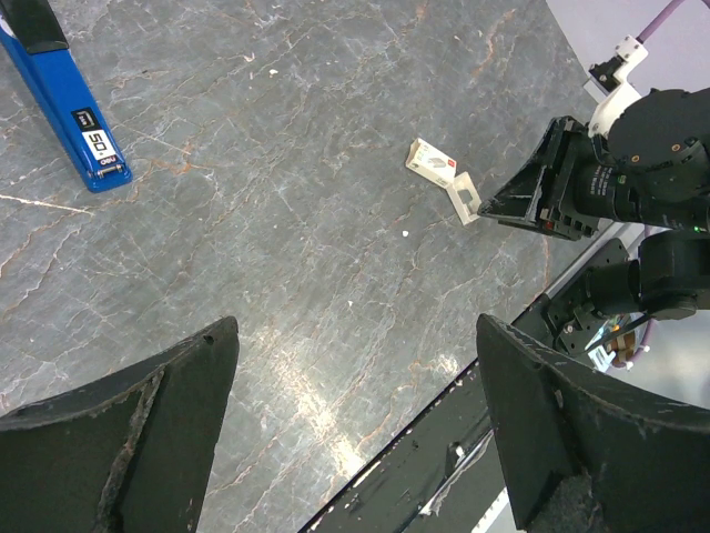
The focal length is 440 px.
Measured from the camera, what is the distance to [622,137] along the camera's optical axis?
29.2 centimetres

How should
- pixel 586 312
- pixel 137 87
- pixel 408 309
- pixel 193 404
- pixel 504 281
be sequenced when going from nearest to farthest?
pixel 193 404, pixel 137 87, pixel 408 309, pixel 504 281, pixel 586 312

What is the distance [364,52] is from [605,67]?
0.789ft

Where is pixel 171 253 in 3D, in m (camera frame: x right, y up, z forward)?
(-0.150, 0.011, 0.341)

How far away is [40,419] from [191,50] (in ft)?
1.311

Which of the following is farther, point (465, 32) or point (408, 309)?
point (465, 32)

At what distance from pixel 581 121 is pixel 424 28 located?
28.6 cm

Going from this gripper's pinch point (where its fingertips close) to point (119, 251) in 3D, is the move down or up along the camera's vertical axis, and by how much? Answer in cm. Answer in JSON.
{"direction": "up", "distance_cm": 3.2}

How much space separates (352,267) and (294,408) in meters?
0.136

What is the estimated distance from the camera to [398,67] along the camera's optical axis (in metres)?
0.495

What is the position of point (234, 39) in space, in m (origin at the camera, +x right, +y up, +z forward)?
(-0.120, 0.215, 0.406)

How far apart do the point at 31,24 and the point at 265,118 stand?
17.7 centimetres

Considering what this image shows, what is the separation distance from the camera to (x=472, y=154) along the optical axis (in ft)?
1.701

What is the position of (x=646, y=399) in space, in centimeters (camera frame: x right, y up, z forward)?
(5.2, -2.4, 7.8)

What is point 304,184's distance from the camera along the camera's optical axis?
0.408 metres

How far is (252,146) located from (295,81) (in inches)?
3.50

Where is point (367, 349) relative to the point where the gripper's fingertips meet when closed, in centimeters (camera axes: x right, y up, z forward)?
(0.8, -5.5, 25.2)

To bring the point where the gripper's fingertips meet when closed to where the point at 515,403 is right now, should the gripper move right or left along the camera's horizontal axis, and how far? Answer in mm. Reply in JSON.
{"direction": "right", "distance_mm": 42}

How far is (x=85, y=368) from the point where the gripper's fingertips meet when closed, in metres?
0.247

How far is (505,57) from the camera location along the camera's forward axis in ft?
1.933

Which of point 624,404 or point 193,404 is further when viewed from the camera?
point 193,404

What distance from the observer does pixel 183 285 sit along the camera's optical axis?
1.116 ft

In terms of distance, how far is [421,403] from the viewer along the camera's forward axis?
1.360ft

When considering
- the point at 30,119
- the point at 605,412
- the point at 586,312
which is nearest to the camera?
the point at 605,412

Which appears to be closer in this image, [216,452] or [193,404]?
[193,404]

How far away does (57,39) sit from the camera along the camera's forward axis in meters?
0.285

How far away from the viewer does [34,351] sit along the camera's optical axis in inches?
11.35
